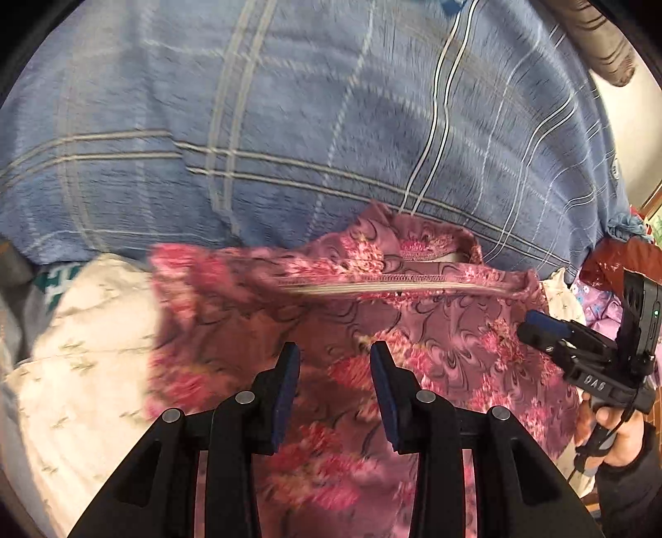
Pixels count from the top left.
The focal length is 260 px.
Question: What's the camera's distance to the spot at pixel (325,216)? [cm] A rough figure will do. Number only.
Answer: 19

Question: Depth-wise, the spot at pixel (406,374) or the spot at pixel (325,161): which comes first?
Answer: spot at pixel (406,374)

Question: Can you tell how far the blue plaid blanket at (290,124) is from the camera? [cm] A rough figure will do. Number only.
Answer: 14

Question: Give the 3D distance separating the spot at pixel (325,161) and the blue plaid blanket at (290,124). [cm] A rough figure will do. Number only.
Answer: 3

Question: Depth ordering question: the spot at pixel (437,400) in front of the spot at pixel (270,152) relative to the camera? (yes/no)
Answer: yes

Question: Find the depth of the spot at pixel (327,190). [cm] A rough figure will do. Number only.
Answer: 17

Question: Depth reading at the spot at pixel (162,103)? [cm] A rough figure will do. Number only.
Answer: 11

